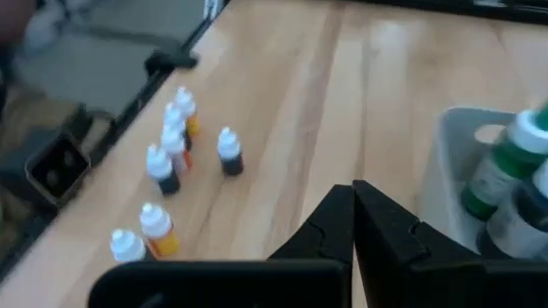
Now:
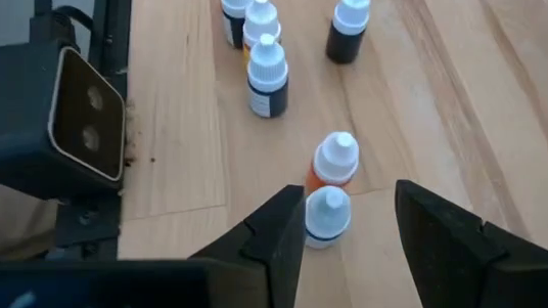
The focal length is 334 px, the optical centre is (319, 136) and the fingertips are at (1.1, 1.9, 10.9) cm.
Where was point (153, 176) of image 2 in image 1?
[80, 209]
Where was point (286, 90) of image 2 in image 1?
[178, 184]
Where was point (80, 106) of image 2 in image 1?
[57, 158]
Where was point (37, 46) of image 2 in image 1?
[52, 129]
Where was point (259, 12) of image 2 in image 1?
[167, 136]
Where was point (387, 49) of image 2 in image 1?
[266, 175]
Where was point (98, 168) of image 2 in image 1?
[51, 193]
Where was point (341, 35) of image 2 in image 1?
[222, 159]
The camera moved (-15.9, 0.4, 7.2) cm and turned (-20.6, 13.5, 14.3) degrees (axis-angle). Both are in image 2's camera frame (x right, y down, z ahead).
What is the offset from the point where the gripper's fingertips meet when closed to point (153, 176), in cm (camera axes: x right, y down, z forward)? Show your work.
Match in image 1: (80, 209)
Lens distortion: small
Without the rotation = (80, 209) rotated by (20.6, -13.5, -14.3) degrees = (-31, 168)
Disparity in x = -31 − 153 = -184 px
Pixels from centre = -31 − 319 = -350 px
Depth = (focal length × move right − pixels from centre × move ahead) ÷ disparity = (334 × (-15.9) − (-350) × 7.2) ÷ (-184) = (-5310.6 − (-2520)) ÷ (-184) = -2790.6 ÷ (-184) = 15.2 cm
Right of the camera = (x − centre x) × depth ÷ focal length = (153 − 319) × 15.2 ÷ 334 = -7.6 cm
Down from the camera = (y − centre y) × depth ÷ focal length = (176 − 136) × 15.2 ÷ 334 = 1.8 cm
From the fingertips = (right, down, depth) − fingertips = (-7.6, 1.8, 15.2) − (1.1, 1.9, 10.9) = (-8.7, -0.1, 4.3) cm
If I closed now, would that point be between the fingertips? no
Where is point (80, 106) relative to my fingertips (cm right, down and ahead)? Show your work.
Match in image 1: (57, 158)
Lens distortion: small
Without the rotation = (57, 158) rotated by (20.6, -13.5, -14.3) degrees = (-101, 121)
Disparity in x = -101 − 80 = -181 px
Pixels from centre = -101 − 319 = -420 px
Depth = (focal length × move right − pixels from centre × move ahead) ÷ disparity = (334 × (-15.9) − (-420) × 7.2) ÷ (-181) = (-5310.6 − (-3024)) ÷ (-181) = -2286.6 ÷ (-181) = 12.6 cm
Right of the camera = (x − centre x) × depth ÷ focal length = (80 − 319) × 12.6 ÷ 334 = -9.0 cm
Down from the camera = (y − centre y) × depth ÷ focal length = (106 − 136) × 12.6 ÷ 334 = -1.1 cm
From the fingertips = (right, down, depth) − fingertips = (-9.0, -1.1, 12.6) − (1.1, 1.9, 10.9) = (-10.1, -3.0, 1.7) cm
If I closed now, would that point be between the fingertips? no
